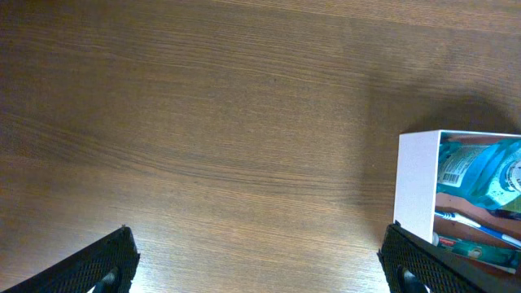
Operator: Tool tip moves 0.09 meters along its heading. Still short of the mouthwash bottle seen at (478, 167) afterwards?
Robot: Yes
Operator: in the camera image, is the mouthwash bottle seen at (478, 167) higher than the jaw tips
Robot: Yes
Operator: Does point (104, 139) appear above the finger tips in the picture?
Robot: Yes
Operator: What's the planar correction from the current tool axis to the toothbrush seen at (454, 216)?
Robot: 27.5 centimeters right / 18.1 centimeters down
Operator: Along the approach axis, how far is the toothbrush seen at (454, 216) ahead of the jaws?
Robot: 22.2 centimeters
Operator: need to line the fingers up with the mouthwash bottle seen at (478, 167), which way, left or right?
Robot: Right
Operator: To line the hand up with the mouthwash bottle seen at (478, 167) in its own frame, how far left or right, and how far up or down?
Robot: 22.7 centimeters right / 6.7 centimeters down
